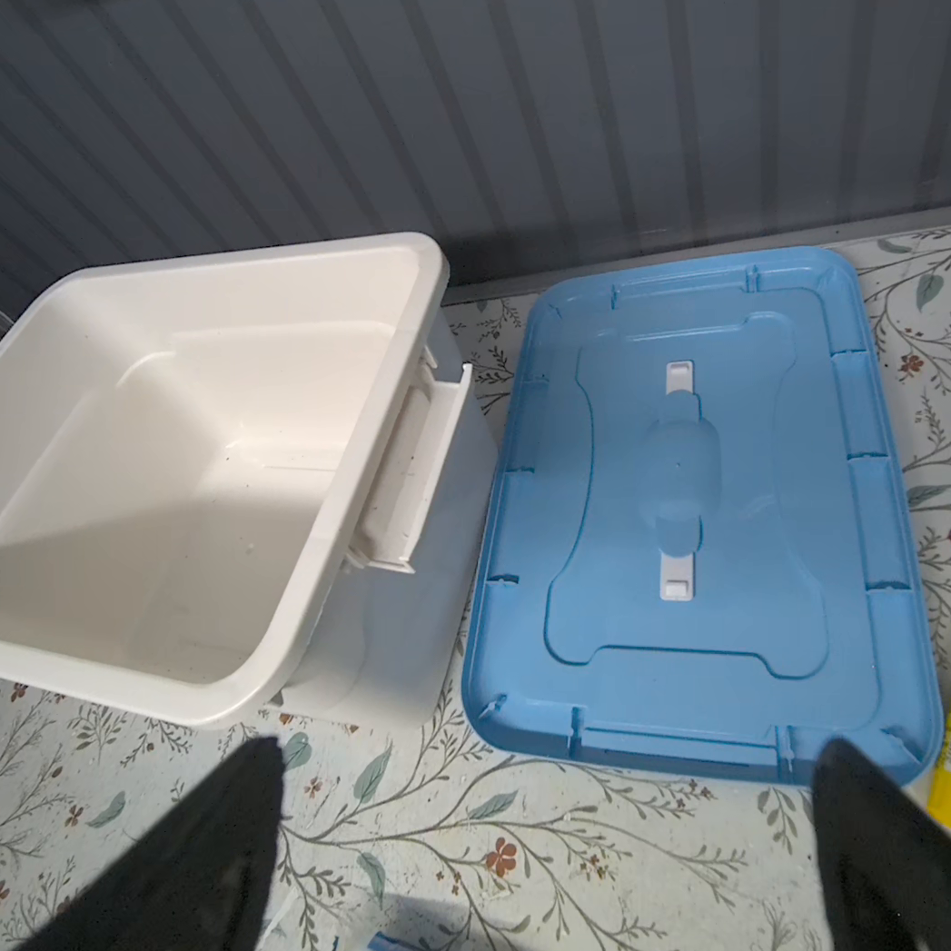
Imagine arms parked at each side of the frame. Which arm, left or right, would need to stretch more to reach the blue lid? Format: JSON
Answer:
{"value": "left"}
Would someone who claims the blue lid lies right of the image centre be mistaken? Format: JSON
Answer:
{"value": "no"}
